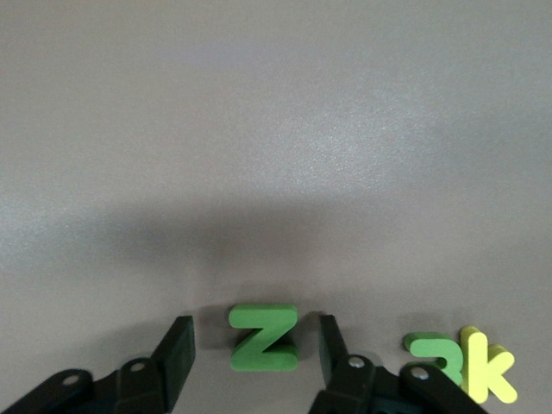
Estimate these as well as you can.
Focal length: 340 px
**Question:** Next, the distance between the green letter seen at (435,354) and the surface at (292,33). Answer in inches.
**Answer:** around 6.3 inches

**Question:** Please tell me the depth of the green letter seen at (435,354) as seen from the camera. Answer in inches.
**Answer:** around 6.0 inches

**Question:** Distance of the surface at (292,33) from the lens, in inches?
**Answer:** around 6.0 inches

